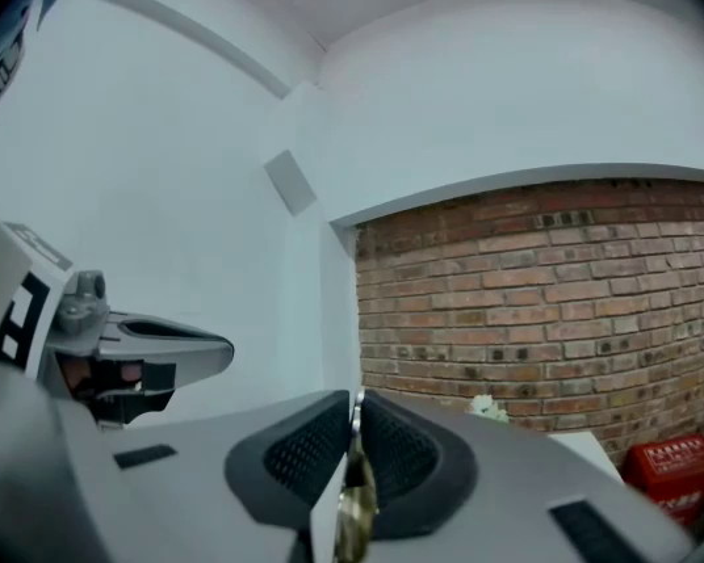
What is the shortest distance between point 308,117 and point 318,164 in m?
0.24

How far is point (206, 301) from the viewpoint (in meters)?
0.49

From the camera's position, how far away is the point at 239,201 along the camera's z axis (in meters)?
0.61

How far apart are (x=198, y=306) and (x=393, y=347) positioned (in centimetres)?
65.3

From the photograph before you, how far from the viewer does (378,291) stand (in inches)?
30.39

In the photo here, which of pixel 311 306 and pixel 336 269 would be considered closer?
pixel 311 306

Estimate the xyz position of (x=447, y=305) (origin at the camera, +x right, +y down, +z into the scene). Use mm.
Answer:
(321, 77, 627)

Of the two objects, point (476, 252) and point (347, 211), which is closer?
point (476, 252)

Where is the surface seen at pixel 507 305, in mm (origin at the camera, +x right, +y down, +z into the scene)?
(484, 68, 522)

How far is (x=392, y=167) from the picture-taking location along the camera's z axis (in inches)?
24.72

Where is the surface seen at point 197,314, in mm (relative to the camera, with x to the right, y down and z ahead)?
(-425, 85, 461)

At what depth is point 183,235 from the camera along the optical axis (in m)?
0.45

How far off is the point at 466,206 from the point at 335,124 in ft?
2.28

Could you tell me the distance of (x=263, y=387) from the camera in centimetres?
57.7

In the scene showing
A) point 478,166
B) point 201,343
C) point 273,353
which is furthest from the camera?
point 273,353

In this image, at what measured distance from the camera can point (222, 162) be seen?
564 mm

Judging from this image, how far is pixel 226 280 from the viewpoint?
1.799 feet

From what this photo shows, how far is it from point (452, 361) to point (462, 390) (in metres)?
0.10

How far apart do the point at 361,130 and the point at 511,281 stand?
2.599 feet

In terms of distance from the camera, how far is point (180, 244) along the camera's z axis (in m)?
0.45

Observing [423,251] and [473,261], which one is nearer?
[473,261]

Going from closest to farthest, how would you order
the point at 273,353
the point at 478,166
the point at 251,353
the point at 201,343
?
the point at 201,343
the point at 478,166
the point at 251,353
the point at 273,353

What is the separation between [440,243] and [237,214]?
70.8cm
